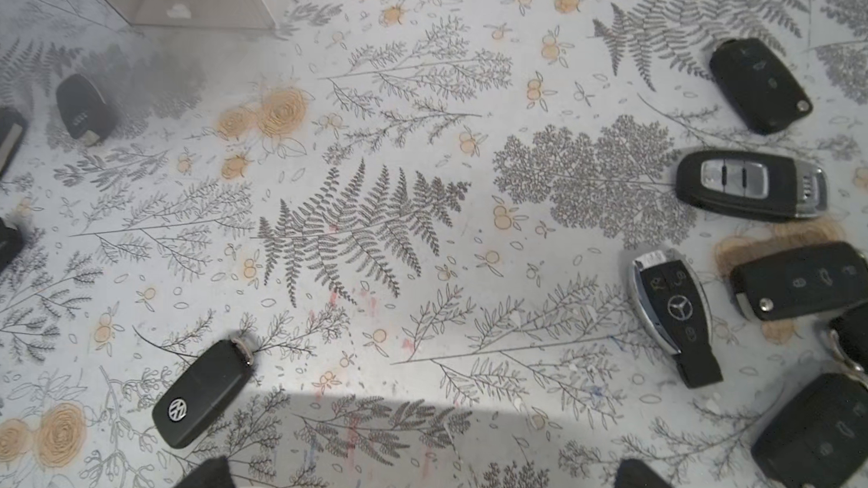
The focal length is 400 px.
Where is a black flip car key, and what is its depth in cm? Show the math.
Location: (185, 411)
Edges: (183, 374), (223, 410)
Size in the image = sqrt((223 - 183)**2 + (410 - 374)**2) = 54 px
Real size ~ 3.4 cm
Depth = focal length * real size / size in the image = 400 * 3.4 / 54 = 25.2 cm
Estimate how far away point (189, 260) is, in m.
0.296
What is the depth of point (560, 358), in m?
0.239
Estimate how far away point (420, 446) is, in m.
0.237
